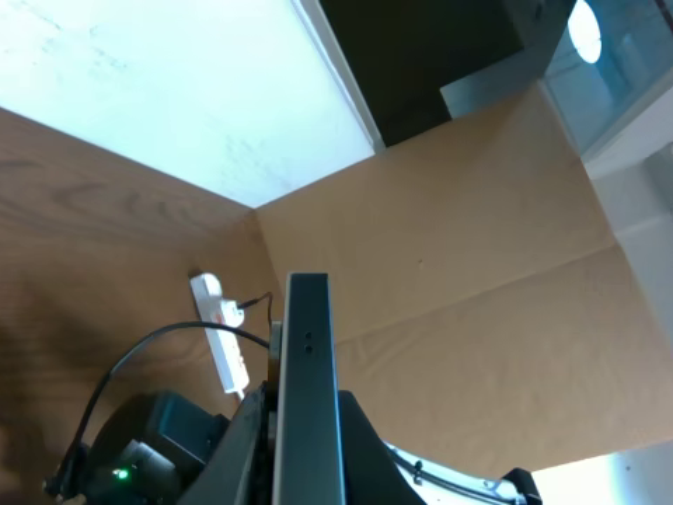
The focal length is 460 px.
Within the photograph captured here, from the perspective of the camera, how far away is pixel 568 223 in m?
1.03

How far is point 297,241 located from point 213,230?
290 millimetres

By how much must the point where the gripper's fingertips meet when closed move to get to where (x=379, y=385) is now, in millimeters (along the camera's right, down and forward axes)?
(106, 282, 996)

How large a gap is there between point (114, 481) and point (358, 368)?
0.86 metres

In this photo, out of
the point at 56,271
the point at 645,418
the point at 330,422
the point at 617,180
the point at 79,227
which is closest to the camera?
the point at 330,422

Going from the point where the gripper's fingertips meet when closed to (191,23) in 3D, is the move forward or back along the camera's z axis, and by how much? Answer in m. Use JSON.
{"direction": "forward", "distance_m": 0.416}

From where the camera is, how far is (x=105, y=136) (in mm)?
662

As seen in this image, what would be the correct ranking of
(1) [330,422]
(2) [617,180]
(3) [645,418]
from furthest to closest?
(2) [617,180], (3) [645,418], (1) [330,422]

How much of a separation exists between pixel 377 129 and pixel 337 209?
8.81 inches

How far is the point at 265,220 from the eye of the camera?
1.23 meters

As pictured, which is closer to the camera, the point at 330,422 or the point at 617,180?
the point at 330,422

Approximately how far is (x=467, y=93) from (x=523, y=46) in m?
0.15

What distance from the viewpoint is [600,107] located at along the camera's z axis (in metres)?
2.95

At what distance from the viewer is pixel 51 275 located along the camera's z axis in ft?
1.64

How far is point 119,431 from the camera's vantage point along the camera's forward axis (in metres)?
0.30

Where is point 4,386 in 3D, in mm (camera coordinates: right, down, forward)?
(-306, 124, 402)

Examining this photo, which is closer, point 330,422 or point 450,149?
point 330,422

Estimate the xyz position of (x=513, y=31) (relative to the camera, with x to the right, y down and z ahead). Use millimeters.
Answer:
(374, -467, 975)

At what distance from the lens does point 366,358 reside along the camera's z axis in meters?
1.11

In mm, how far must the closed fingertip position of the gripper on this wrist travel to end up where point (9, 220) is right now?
519

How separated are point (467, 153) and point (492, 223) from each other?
0.18 metres

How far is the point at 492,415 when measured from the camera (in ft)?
3.35

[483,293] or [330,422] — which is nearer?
[330,422]

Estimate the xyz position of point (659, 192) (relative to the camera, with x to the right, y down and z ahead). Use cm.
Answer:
(217.4, -40.2, 314.9)

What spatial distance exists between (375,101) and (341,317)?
517 millimetres

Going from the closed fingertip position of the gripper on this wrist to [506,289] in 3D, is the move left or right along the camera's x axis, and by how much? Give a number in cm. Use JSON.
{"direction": "right", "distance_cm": 38.9}

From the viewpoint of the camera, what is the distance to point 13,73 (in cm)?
48.1
